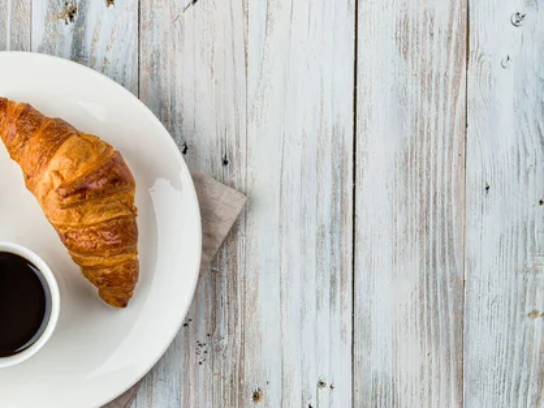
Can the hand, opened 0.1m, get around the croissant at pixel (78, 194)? yes
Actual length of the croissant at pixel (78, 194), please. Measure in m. 0.151m
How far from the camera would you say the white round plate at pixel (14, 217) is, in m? 0.770m
